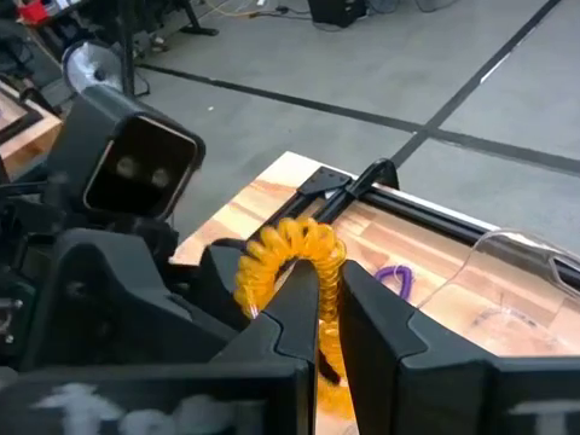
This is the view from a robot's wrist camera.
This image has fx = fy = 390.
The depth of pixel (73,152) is 167 millimeters.
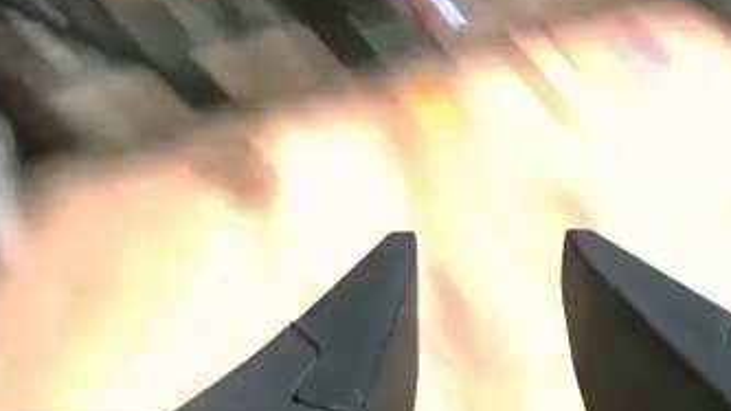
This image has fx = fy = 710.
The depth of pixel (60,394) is 455 millimeters.
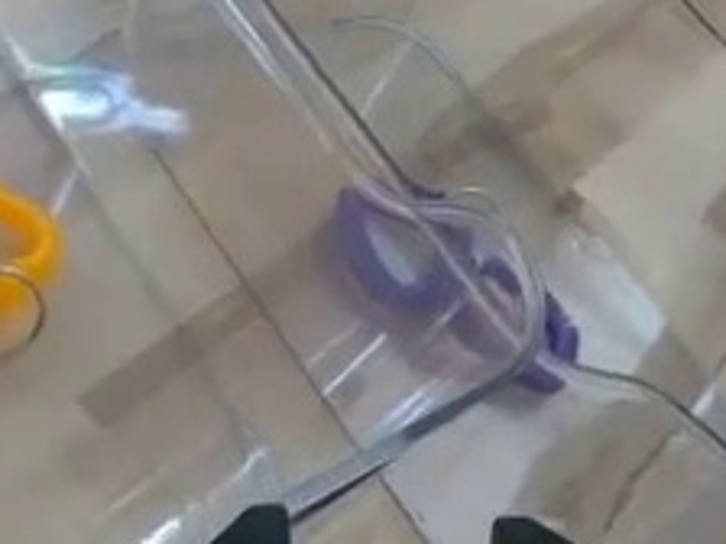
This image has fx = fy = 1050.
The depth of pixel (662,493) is 340 millimeters.
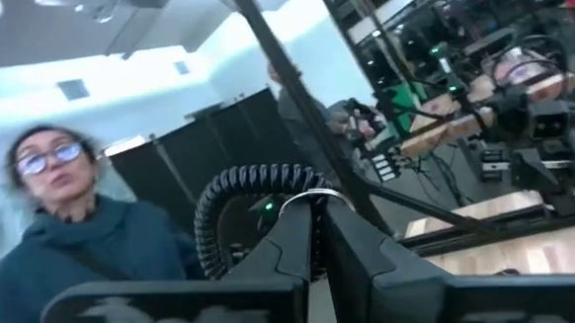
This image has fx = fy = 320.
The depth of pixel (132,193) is 2656 millimeters.
